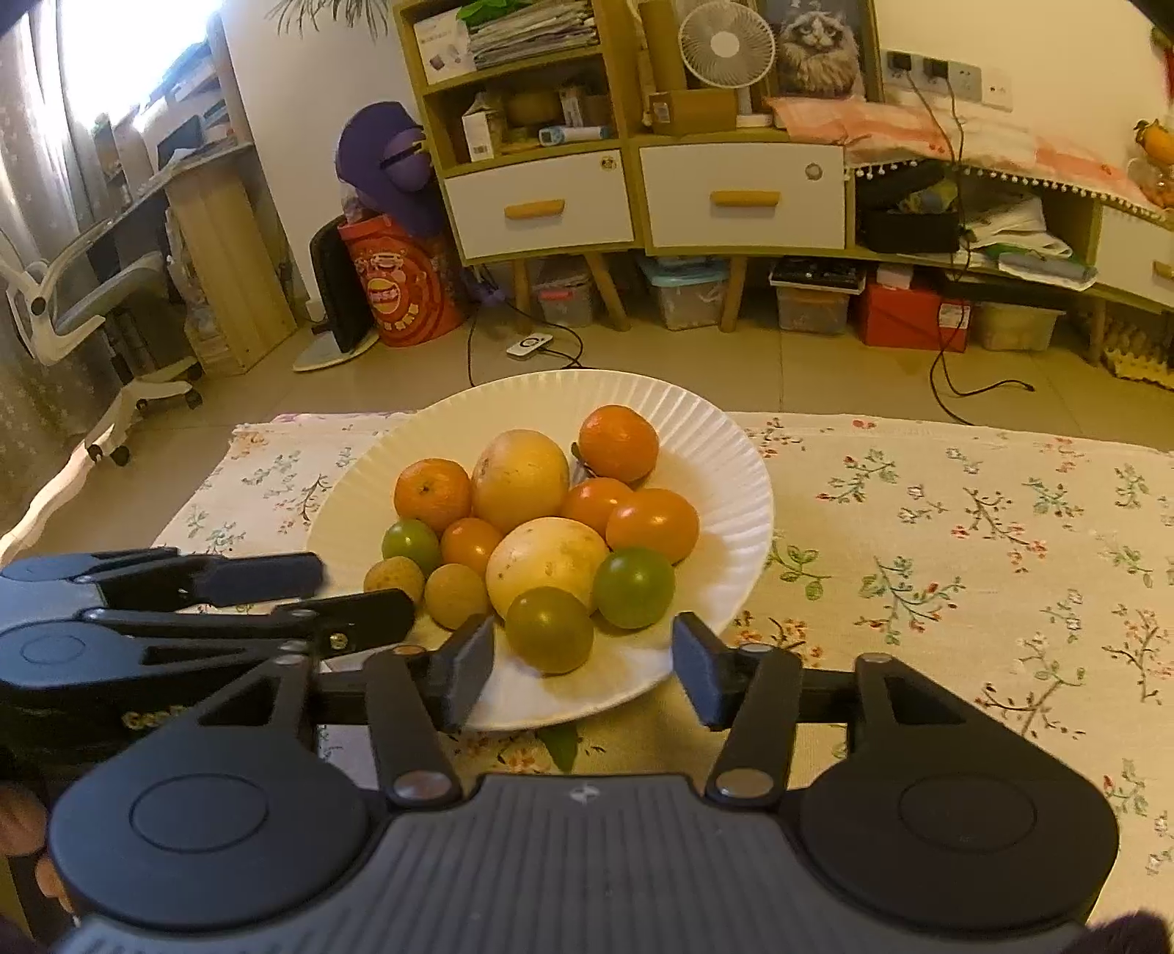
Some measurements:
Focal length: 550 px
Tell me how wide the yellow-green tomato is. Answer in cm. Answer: 2.8cm
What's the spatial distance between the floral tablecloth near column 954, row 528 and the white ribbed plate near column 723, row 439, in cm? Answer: 12.4cm
